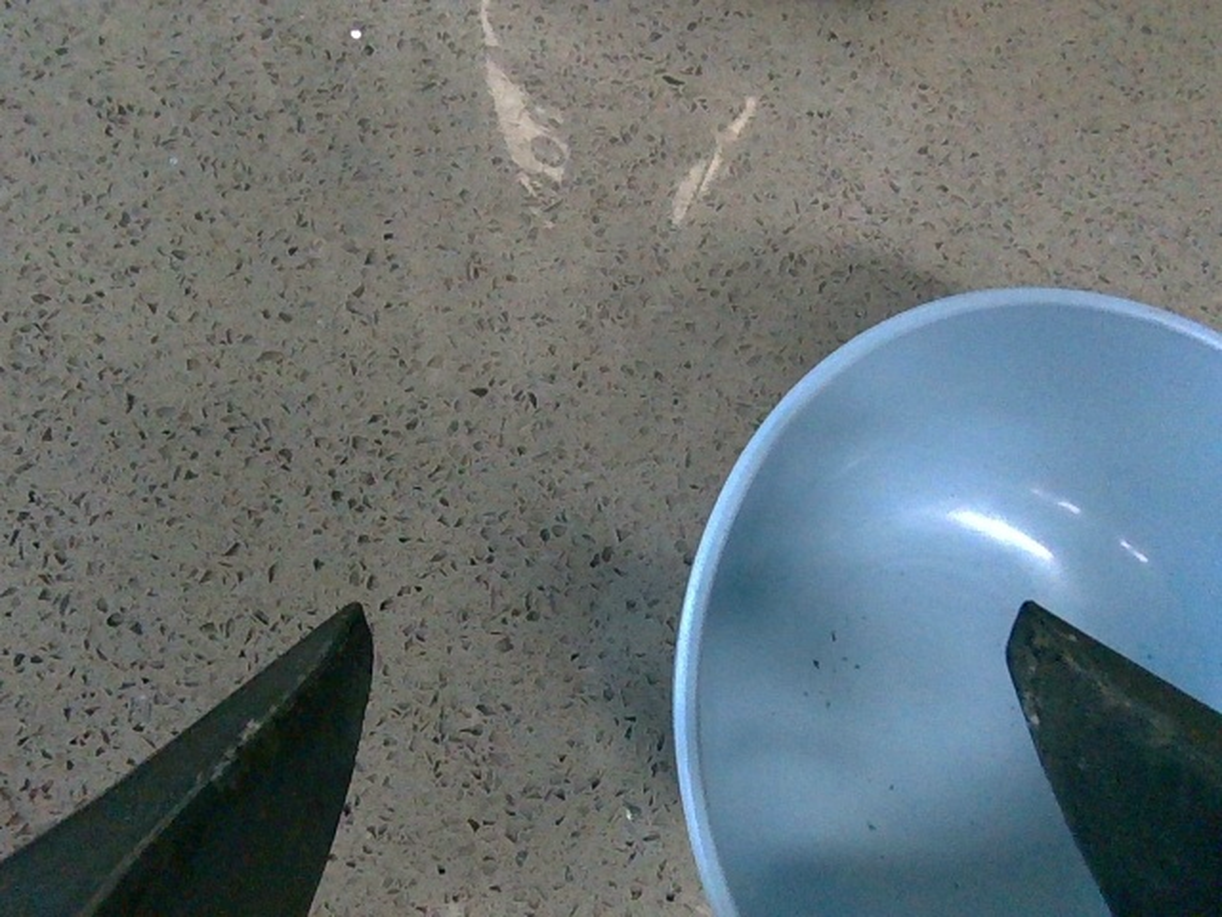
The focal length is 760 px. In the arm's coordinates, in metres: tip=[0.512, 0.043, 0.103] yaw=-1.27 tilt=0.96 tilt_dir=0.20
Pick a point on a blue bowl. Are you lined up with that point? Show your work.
Blue bowl: pixel (1007, 447)
Where the gripper would land if it went straight down: (677, 630)
Error right in the picture ≈ 0.079 m
Error up in the picture ≈ 0.048 m
Picture right, in the arm's axes = (cos(yaw), sin(yaw)) = (cos(-1.27), sin(-1.27)) = (0.296, -0.955)
Picture up, in the arm's axes = (-sin(yaw), cos(yaw)) = (0.955, 0.296)
Move = error right × picture right + error up × picture up = 0.079 × (0.296, -0.955) + 0.048 × (0.955, 0.296) = (0.069, -0.061) m
New position = tip + move = (0.512, 0.043) + (0.069, -0.061) = (0.581, -0.018) m
Distance to move = √(0.069² + (-0.061)²) = 0.092 m
Lined up (within 0.02 m)? 0.092 ≥ 0.02, so no
